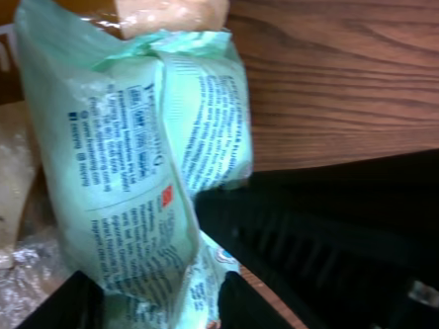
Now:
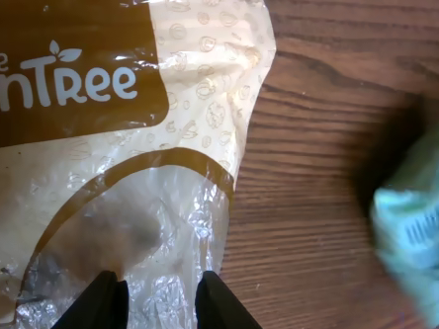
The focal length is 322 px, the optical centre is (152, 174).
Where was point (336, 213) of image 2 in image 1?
hidden
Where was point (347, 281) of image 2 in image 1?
hidden
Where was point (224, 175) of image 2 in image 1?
hidden
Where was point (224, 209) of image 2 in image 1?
hidden
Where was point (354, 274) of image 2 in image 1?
hidden
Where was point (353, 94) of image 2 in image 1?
[307, 55]
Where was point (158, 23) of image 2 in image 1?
out of view
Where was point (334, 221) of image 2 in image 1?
hidden
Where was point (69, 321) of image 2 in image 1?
on the gripper
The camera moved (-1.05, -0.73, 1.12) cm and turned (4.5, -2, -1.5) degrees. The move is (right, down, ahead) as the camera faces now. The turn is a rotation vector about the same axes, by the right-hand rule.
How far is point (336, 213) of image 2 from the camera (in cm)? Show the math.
In image 1: hidden, so can't triangulate
Estimated depth ≈ 17.2 cm
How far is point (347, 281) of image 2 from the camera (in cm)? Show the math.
In image 1: hidden, so can't triangulate
Estimated depth ≈ 19.2 cm
